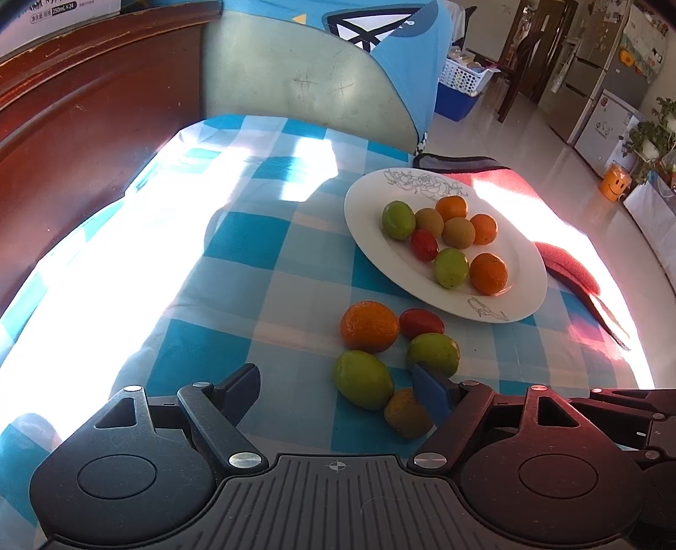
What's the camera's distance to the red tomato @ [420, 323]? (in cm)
19.6 cm
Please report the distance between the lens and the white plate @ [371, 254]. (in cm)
22.8 cm
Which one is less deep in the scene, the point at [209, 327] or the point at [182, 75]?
The point at [209, 327]
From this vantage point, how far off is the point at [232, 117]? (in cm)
35.9 cm
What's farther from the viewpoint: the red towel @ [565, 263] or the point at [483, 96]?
The point at [483, 96]
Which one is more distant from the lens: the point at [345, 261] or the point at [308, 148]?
The point at [308, 148]
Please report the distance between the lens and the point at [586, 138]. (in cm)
191.9 cm
